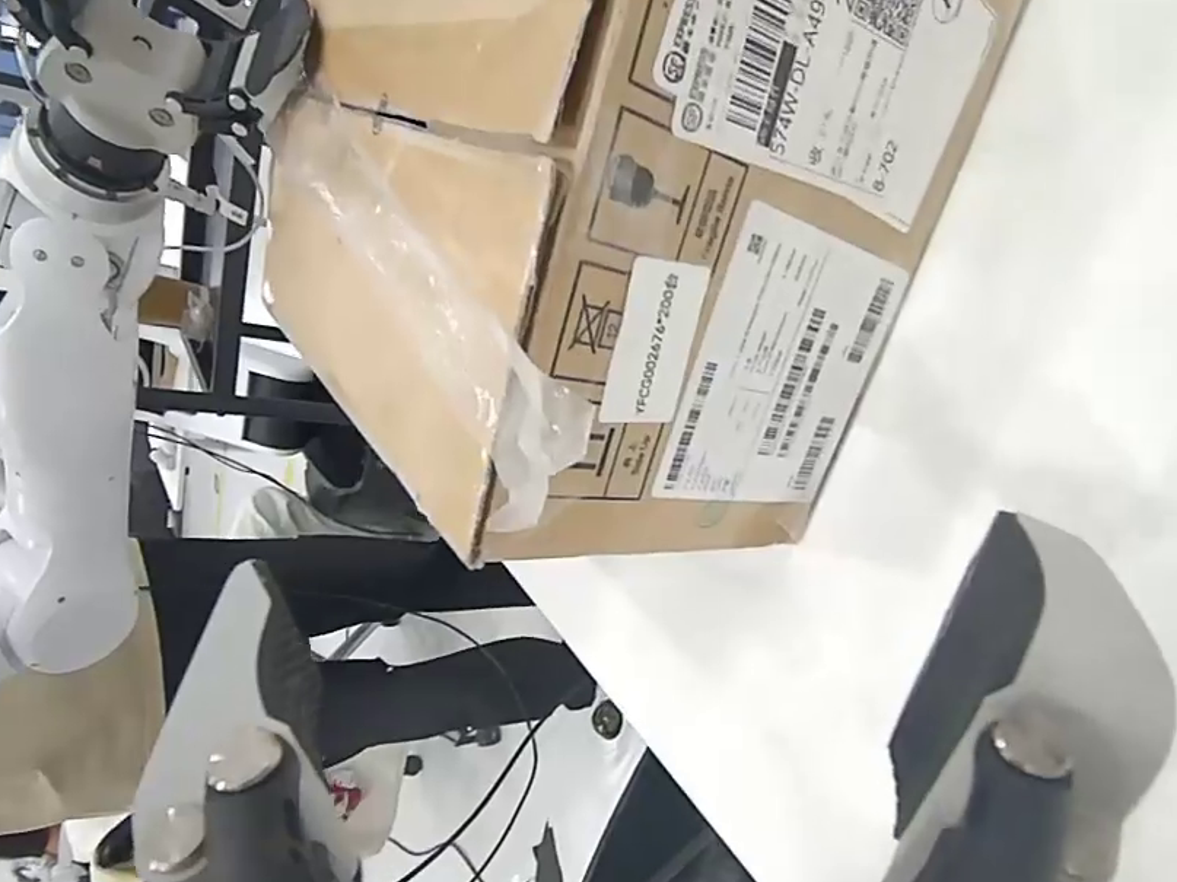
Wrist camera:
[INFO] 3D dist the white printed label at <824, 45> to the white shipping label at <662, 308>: 92 mm
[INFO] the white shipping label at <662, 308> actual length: 51 mm
